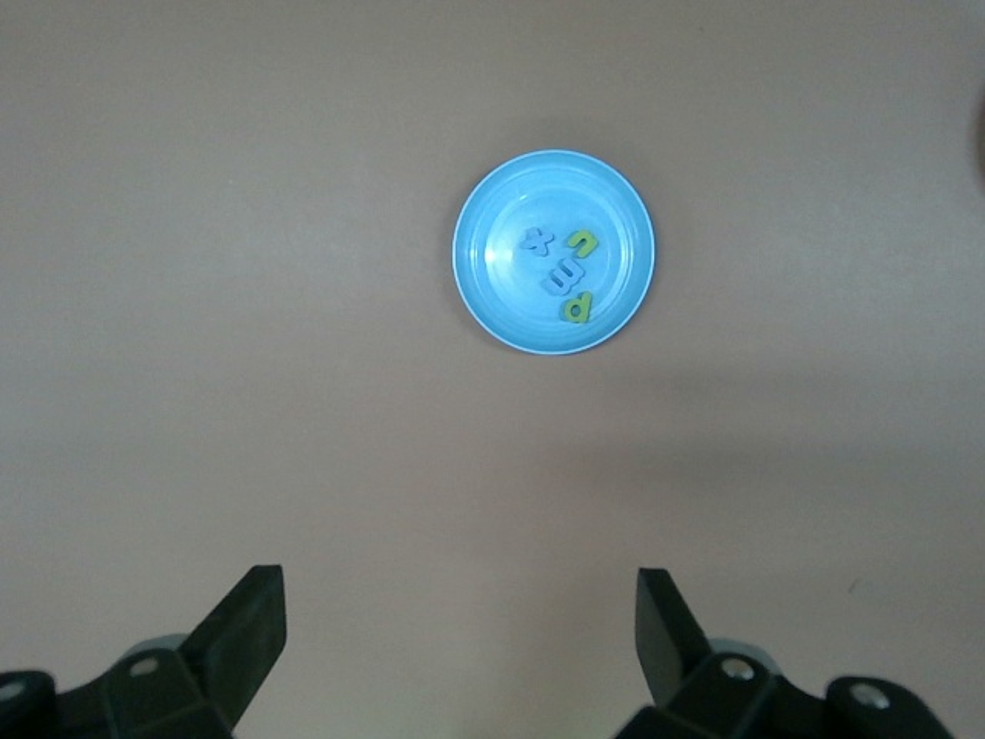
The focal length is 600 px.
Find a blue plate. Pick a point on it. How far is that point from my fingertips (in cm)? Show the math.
Where the fingertips would meet: pixel (459, 601), depth ≈ 16.4 cm
Blue plate: pixel (553, 253), depth ≈ 60.7 cm
Forward = object depth - fingertip depth = 60.7 - 16.4 = 44.3 cm
Right of the fingertips ≈ 6.7 cm
Down from the fingertips ≈ -18.7 cm
Straight-line distance = sqrt(forward^2 + right^2 + down^2) = sqrt(44.3^2 + 6.7^2 + (-18.7)^2) = 48.5 cm
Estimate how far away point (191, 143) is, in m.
0.613
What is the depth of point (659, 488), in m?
0.641
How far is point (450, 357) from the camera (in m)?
0.631
